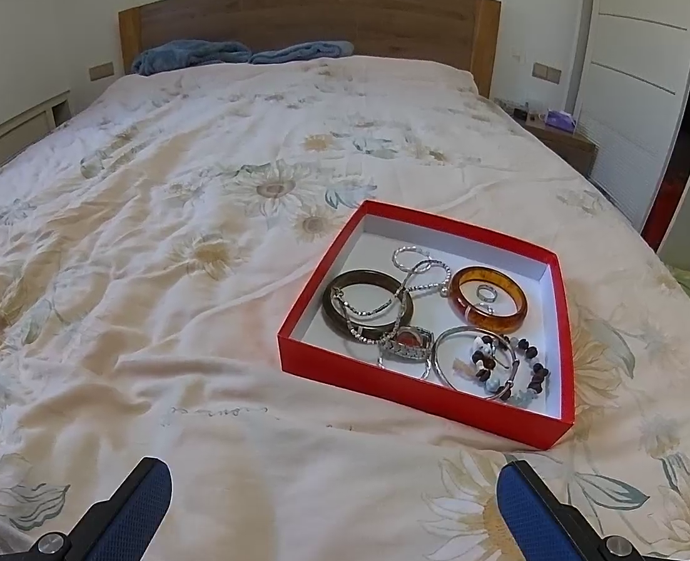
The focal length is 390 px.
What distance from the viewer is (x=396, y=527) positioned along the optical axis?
0.165 metres

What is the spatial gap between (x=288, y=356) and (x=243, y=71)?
136.3cm

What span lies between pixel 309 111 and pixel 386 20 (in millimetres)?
1109

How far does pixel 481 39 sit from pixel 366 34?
21.53 inches

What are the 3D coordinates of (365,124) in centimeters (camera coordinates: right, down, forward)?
(4.4, -33.3, 77.5)

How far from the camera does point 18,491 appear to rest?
0.149 m

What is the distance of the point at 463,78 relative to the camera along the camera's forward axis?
1.364 m

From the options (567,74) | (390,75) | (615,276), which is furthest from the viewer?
(567,74)

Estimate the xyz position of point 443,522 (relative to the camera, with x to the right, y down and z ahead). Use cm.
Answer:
(5.2, 12.0, 16.3)

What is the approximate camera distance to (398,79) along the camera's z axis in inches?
50.79

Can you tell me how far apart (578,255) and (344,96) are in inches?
33.36

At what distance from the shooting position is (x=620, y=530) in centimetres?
16.3

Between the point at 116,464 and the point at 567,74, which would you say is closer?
the point at 116,464

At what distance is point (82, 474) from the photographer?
0.180m

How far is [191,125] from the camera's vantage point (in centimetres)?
76.6

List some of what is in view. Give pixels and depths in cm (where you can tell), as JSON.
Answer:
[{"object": "bead bracelet", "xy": [520, 369]}, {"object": "dark bangle", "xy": [345, 315]}, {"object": "nightstand", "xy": [557, 134], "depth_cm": 150.4}, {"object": "cream sunflower quilt", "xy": [176, 275], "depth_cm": 35.5}, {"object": "wooden headboard", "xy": [307, 12]}, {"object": "silver bangle", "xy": [441, 356]}]

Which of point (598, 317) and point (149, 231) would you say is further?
point (149, 231)

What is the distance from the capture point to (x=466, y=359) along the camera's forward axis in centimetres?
28.5
